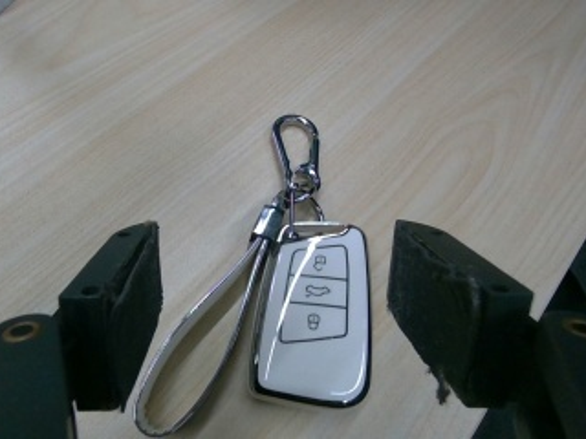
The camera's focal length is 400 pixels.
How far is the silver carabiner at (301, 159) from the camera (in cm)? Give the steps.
Actual span ≈ 1.7 cm
Opposite edges: (279, 159), (317, 159)
Span in the image = 317 - 279 = 38 px
Distance = focal length · actual span / span in the image = 400 · 1.7 / 38 = 17.9 cm
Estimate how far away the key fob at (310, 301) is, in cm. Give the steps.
Actual span ≈ 6.5 cm
Opposite edges: (310, 222), (310, 403)
Span in the image = 403 - 222 = 181 px
Distance = focal length · actual span / span in the image = 400 · 6.5 / 181 = 14.4 cm
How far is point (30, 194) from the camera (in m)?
0.167
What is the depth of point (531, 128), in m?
0.202
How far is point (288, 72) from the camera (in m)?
0.209
